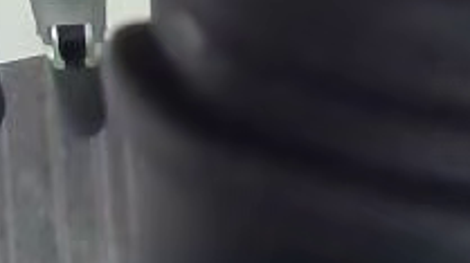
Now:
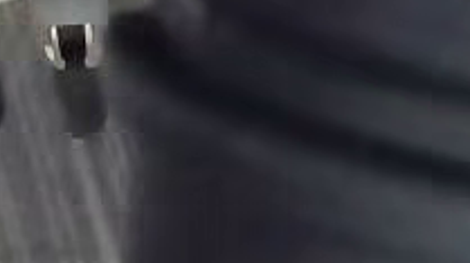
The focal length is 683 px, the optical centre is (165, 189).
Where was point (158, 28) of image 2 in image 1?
on the gripper
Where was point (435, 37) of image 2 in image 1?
moved
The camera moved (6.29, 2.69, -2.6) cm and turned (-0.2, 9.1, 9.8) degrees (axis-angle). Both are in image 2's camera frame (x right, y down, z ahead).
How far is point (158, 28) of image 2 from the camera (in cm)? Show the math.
Match in image 1: it moves with the camera, so can't triangulate
Depth ≈ 6.3 cm
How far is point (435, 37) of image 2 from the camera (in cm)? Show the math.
Match in image 1: it moved, so can't triangulate
Depth ≈ 5.7 cm
